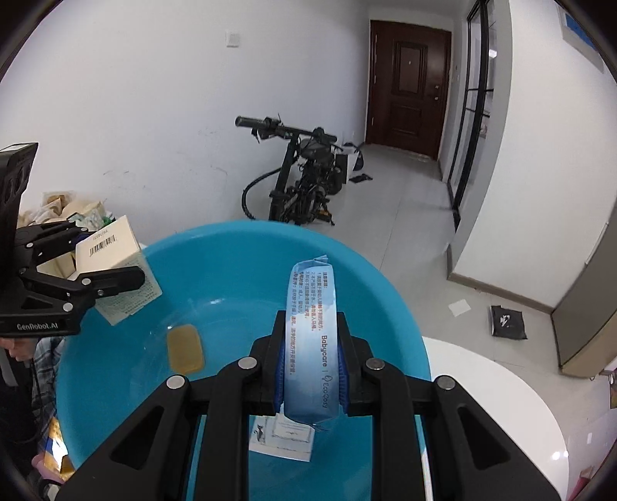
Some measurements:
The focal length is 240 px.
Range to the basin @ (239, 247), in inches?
It's about 11.1 inches away.
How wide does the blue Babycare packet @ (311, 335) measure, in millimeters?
I'd say 22 millimeters.
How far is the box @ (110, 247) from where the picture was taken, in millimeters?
It's about 137 millimeters away.
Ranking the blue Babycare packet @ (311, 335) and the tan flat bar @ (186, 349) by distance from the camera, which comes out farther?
The more distant is the tan flat bar.
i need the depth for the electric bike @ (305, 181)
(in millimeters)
Maybe 1286 millimeters.
